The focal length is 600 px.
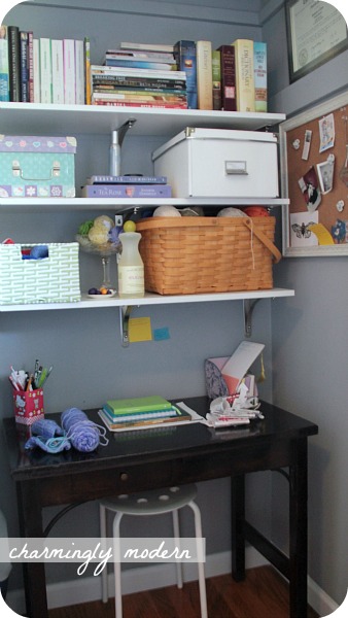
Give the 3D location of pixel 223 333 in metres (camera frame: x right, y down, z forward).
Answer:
(0.20, 0.10, 2.39)

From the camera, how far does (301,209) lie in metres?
2.15

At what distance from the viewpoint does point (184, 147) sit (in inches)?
76.2

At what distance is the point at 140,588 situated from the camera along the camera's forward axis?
234 centimetres

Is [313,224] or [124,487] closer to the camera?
[124,487]

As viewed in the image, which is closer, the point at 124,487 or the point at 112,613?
the point at 124,487

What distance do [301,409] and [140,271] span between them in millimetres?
833

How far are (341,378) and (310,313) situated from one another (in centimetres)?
28

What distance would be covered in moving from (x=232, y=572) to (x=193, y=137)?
1713mm

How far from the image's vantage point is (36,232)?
6.93 ft

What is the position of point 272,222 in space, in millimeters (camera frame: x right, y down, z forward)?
(340, -297, 2066)

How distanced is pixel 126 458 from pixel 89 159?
1.08m

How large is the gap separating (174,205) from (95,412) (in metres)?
0.79

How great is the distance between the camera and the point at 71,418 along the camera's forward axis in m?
1.90

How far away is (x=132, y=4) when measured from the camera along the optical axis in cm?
217

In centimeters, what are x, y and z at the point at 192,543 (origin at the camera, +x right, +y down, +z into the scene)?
(7, 94, 241)

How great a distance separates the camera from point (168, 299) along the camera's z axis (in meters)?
1.93

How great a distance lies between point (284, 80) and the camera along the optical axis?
223 cm

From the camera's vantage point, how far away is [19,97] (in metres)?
1.83

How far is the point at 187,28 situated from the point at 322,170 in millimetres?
786

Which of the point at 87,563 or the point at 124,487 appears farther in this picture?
the point at 87,563
